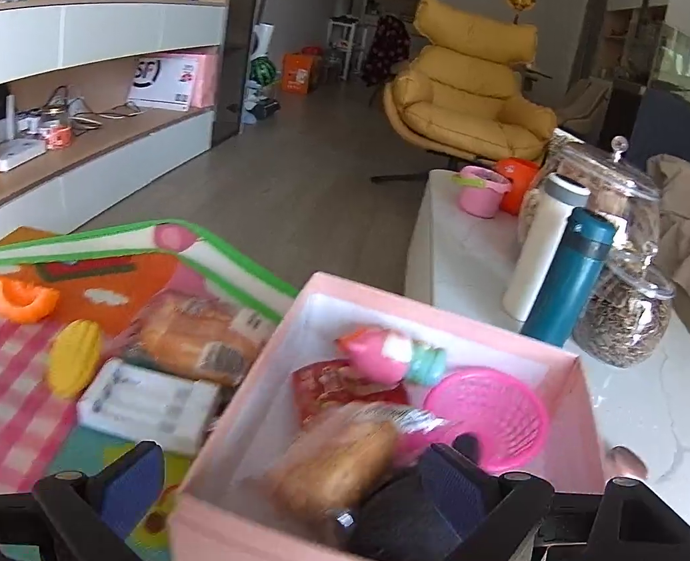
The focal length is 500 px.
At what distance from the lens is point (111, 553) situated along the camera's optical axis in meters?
0.059

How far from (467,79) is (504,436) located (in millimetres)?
2339

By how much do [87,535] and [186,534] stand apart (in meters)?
0.130

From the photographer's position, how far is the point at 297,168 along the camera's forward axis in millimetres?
2375

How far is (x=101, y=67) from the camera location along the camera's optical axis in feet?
5.791

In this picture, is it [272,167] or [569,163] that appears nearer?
[569,163]

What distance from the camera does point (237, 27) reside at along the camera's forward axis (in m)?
2.271

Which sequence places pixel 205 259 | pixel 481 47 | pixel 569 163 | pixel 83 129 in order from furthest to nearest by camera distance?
1. pixel 481 47
2. pixel 83 129
3. pixel 569 163
4. pixel 205 259

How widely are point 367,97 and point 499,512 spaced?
481.2cm

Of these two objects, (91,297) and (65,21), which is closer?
(91,297)

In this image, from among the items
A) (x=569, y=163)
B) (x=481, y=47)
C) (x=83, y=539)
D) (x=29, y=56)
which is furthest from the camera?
(x=481, y=47)

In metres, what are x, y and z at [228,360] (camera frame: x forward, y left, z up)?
(0.292, 0.070, -0.048)

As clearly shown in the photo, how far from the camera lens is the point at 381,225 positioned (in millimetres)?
1950

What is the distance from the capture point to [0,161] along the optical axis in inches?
46.12

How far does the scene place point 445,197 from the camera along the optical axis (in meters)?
1.158

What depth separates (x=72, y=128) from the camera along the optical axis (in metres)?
1.533

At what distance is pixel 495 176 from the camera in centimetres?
108.9

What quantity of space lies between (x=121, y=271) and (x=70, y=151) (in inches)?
51.36

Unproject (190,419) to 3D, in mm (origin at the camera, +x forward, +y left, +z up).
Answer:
(262, 87, -78)

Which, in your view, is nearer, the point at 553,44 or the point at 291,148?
the point at 291,148

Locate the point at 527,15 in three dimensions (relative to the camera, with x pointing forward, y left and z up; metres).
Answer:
(4.787, -2.113, 3.009)

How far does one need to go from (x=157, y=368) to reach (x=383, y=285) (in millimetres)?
1275

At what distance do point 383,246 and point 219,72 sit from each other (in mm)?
1231
